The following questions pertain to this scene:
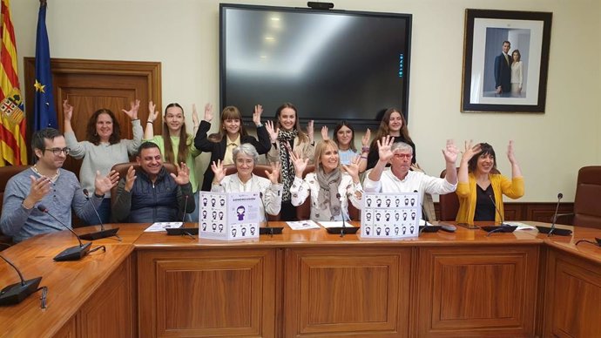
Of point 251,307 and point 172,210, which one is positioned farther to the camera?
point 172,210

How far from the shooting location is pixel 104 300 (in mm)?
1627

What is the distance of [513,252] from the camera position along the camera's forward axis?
7.28ft

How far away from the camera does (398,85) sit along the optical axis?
3.89 meters

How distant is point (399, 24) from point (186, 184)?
257 centimetres

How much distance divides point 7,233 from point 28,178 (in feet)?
1.07

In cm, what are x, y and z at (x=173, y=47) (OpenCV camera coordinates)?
(-118, -113, 366)

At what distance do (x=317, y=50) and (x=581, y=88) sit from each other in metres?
2.87

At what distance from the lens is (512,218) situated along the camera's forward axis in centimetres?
420

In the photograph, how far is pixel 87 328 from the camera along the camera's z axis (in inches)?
56.9

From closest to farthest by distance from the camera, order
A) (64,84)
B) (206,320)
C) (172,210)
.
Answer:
(206,320) → (172,210) → (64,84)

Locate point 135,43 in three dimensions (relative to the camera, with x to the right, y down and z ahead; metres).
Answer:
(-1.52, -1.15, 3.62)

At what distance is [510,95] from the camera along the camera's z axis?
4074 millimetres

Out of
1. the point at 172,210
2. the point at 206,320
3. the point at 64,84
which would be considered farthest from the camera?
the point at 64,84

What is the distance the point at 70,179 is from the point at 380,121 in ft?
8.85

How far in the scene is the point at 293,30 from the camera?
3.70m

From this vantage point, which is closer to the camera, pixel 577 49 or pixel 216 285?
pixel 216 285

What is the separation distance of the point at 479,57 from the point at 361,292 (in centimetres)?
301

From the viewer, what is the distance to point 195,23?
3.66 metres

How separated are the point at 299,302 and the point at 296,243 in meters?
0.32

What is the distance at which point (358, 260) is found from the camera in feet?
6.95

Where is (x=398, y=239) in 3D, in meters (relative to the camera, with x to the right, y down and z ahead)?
(0.53, 0.39, 2.14)

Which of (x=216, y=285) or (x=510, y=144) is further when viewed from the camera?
(x=510, y=144)
